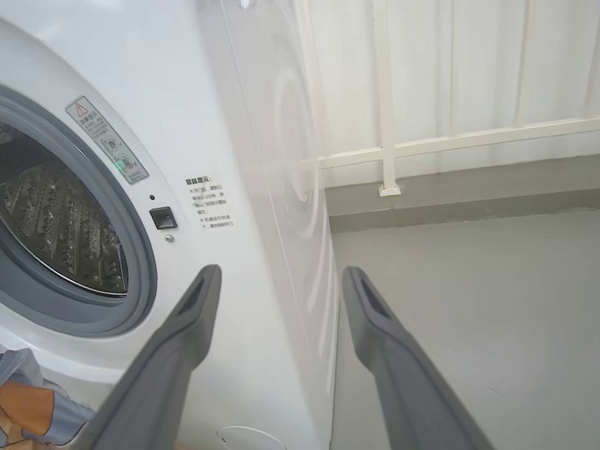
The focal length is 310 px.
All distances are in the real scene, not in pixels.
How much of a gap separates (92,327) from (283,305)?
0.28 m

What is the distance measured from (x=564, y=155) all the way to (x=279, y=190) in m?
1.20

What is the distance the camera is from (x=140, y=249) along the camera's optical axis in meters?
0.30

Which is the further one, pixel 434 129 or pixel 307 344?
pixel 434 129

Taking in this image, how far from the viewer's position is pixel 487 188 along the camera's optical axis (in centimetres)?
103.0

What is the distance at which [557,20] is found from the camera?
2.708 feet

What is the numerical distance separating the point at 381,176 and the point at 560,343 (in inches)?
26.62

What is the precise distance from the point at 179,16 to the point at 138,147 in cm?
10.9

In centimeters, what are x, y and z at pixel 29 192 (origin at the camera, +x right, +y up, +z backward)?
(-44.8, 5.3, -45.7)

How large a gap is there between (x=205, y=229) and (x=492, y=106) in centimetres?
101.7

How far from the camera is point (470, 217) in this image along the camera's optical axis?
3.334 ft

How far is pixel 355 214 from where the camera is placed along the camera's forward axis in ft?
3.36

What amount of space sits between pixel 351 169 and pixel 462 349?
67.0 cm

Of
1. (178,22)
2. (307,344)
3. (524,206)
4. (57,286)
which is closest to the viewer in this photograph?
(178,22)

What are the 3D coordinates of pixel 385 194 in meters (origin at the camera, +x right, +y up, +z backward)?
(0.283, 0.102, -1.064)

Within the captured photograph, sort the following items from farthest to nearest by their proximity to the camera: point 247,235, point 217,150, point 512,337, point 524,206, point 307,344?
point 524,206
point 512,337
point 307,344
point 247,235
point 217,150

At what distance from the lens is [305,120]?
0.50 m

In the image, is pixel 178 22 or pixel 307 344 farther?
pixel 307 344

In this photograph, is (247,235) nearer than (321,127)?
Yes

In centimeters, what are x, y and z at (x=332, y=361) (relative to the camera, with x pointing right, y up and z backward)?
(5.8, -25.6, -57.7)

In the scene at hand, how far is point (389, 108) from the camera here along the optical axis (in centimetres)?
93.9

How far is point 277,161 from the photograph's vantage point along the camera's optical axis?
1.029 ft

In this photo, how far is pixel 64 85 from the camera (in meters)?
0.22
